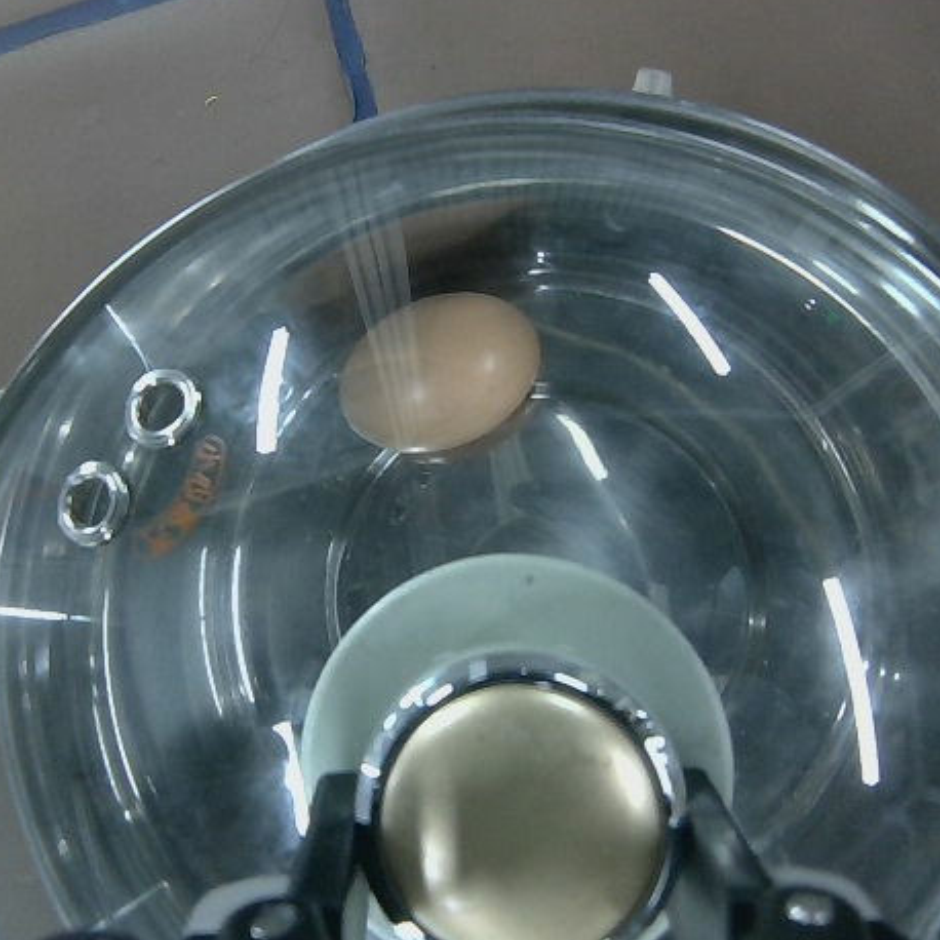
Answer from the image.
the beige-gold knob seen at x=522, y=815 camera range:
5.4 inches.
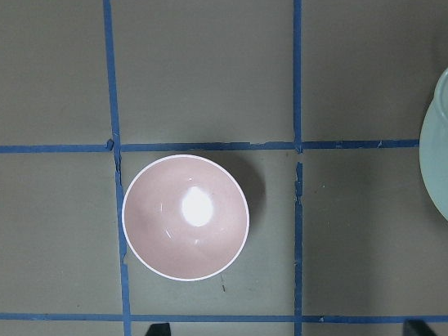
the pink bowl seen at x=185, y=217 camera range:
19.7 inches.
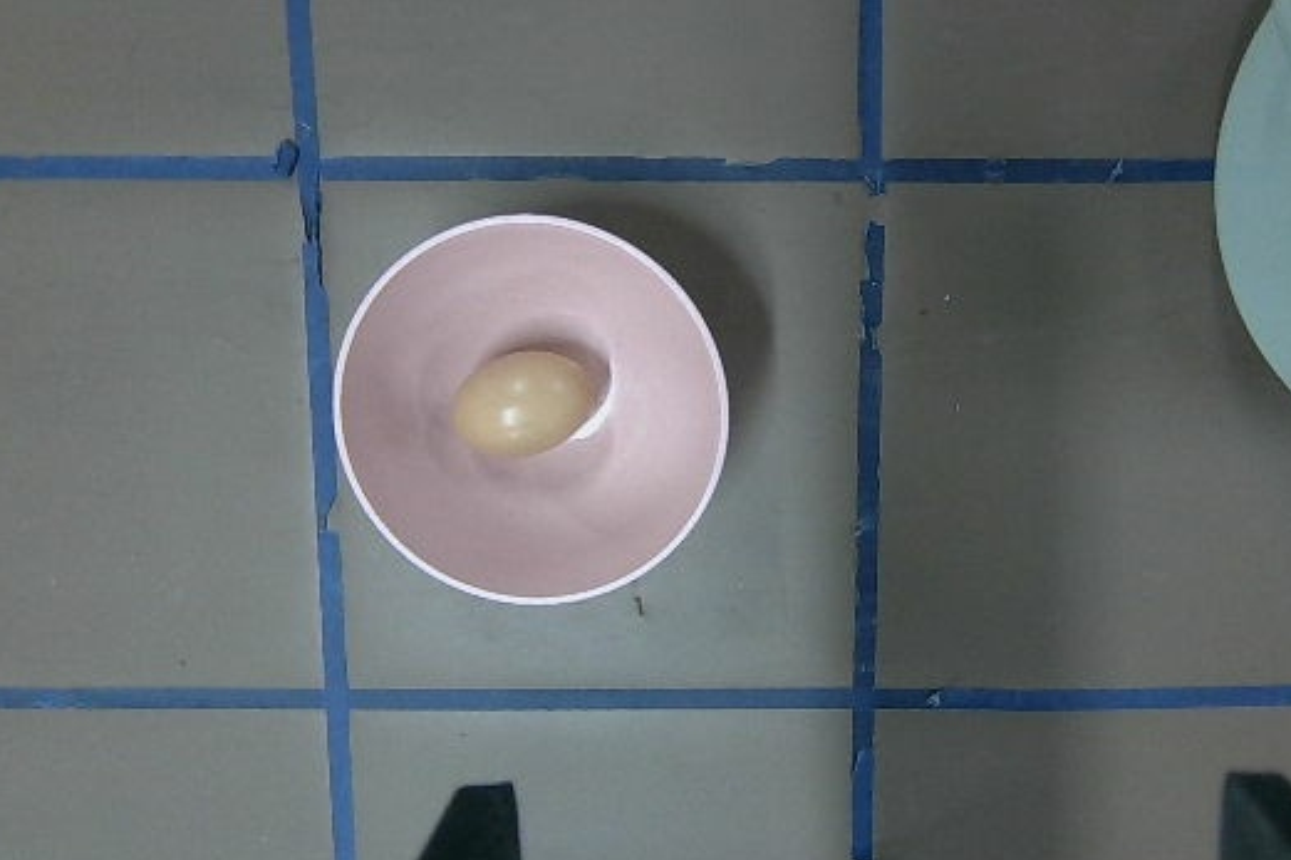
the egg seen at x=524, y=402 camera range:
18.3 inches.
